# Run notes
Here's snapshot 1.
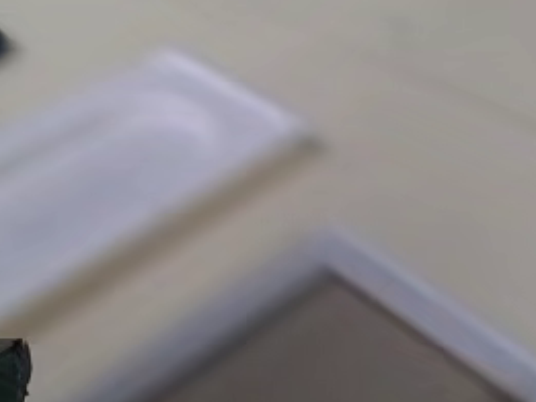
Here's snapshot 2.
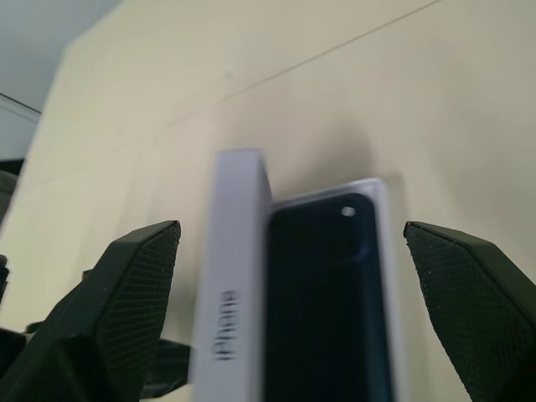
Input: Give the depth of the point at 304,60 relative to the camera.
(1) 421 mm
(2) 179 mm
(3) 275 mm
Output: 3
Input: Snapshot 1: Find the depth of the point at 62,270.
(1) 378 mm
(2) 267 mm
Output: 2
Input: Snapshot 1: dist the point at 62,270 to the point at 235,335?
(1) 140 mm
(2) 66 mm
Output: 2
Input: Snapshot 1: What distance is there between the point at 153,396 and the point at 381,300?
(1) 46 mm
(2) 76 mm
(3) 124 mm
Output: 2
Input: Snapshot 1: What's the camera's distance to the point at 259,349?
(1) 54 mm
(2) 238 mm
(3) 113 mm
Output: 2
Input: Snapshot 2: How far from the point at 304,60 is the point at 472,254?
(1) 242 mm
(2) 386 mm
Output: 1
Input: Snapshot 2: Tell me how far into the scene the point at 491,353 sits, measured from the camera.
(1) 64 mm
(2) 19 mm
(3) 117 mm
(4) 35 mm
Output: 1
